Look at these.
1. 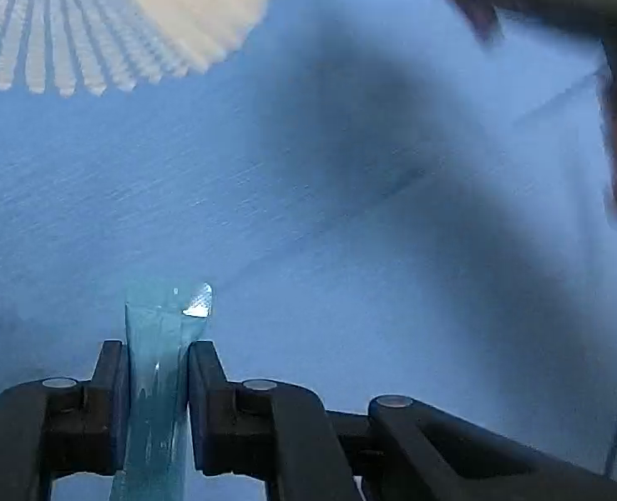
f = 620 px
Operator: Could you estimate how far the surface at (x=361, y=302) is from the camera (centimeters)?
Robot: 28.5
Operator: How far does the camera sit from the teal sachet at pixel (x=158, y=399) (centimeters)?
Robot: 13.9
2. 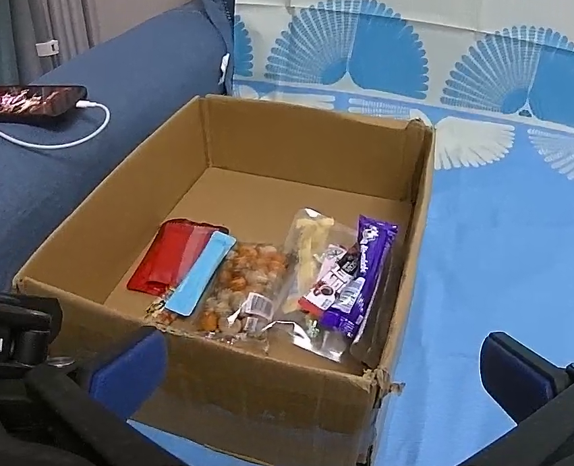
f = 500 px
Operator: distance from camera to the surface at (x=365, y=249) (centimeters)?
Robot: 43.8
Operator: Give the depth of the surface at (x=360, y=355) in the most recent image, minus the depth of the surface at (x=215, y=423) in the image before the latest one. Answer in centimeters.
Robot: 30.3
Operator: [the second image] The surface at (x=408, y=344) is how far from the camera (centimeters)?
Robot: 45.4
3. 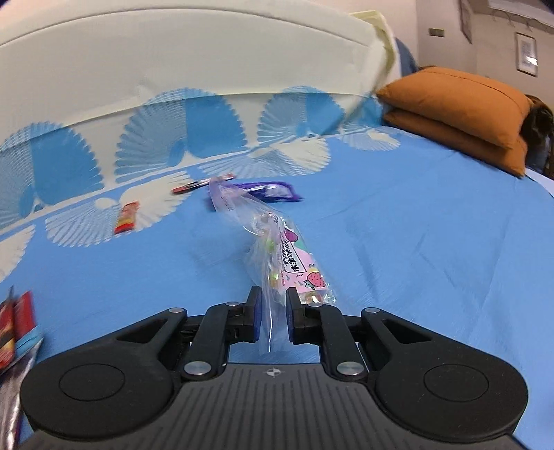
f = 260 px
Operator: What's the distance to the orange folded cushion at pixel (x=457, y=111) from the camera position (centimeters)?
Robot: 56.6
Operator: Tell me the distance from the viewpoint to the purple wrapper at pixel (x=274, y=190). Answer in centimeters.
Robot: 34.2
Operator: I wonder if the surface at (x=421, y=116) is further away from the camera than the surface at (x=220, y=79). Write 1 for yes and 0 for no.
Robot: 1
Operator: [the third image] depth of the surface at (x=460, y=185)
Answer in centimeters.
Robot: 39.9
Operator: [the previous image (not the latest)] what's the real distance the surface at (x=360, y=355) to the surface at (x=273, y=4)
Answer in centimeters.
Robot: 61.8
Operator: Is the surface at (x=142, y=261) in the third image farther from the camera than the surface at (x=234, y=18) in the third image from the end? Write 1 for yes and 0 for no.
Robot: 0
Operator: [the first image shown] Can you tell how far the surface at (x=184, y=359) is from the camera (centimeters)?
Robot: 14.4
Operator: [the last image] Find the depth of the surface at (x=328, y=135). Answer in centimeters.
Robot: 60.7
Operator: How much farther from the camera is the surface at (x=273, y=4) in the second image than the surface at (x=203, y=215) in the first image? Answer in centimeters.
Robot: 51.0
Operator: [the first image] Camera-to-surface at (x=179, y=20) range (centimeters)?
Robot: 31.7
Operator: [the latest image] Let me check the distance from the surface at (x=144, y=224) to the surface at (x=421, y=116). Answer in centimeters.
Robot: 85.0
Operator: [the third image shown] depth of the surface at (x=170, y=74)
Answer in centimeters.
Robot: 38.8
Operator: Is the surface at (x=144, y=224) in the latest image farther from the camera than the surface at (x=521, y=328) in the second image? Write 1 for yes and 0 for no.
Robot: 0
